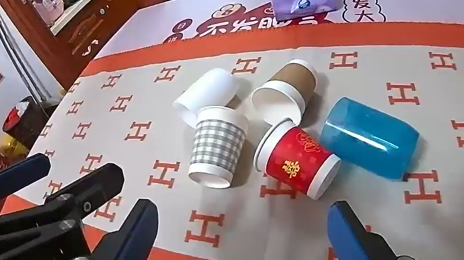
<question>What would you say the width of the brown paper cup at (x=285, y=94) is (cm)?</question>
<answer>Approximately 6.5 cm.</answer>
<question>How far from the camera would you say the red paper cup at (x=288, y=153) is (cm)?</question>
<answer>Close to 30.5 cm.</answer>
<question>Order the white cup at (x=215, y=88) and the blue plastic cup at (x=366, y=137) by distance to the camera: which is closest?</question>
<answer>the blue plastic cup</answer>
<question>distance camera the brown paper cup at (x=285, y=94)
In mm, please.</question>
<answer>I'd say 356 mm.</answer>
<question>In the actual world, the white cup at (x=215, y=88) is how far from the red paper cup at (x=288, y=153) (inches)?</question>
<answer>The distance is about 7.0 in.</answer>
